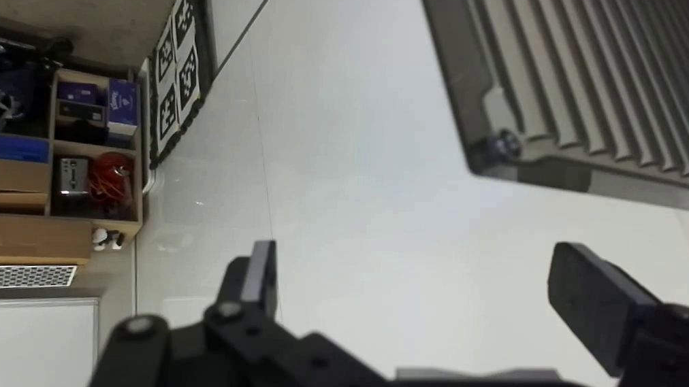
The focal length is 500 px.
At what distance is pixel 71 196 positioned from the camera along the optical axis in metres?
2.221

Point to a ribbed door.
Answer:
(617, 73)

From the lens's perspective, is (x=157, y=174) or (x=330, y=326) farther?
(x=157, y=174)

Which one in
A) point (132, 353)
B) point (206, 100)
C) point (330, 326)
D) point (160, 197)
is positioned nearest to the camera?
point (132, 353)

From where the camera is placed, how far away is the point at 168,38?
2178 millimetres

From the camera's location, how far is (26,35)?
2.293 metres

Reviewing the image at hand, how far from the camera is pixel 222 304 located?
115 mm

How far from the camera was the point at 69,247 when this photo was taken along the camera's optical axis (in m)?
2.078

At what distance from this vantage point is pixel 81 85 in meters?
2.434

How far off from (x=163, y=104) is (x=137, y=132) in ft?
1.124

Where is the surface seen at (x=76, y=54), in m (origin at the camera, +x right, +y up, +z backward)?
(-1.340, 0.695, -2.438)

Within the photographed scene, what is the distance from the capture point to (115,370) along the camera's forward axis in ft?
0.303

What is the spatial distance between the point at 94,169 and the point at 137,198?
24.6 cm

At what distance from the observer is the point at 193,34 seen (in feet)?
6.049

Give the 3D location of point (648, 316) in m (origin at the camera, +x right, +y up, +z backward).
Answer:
(0.073, -0.030, -0.124)

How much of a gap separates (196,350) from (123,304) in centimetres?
234.7

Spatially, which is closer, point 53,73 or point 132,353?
point 132,353

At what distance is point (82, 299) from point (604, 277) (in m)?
2.400
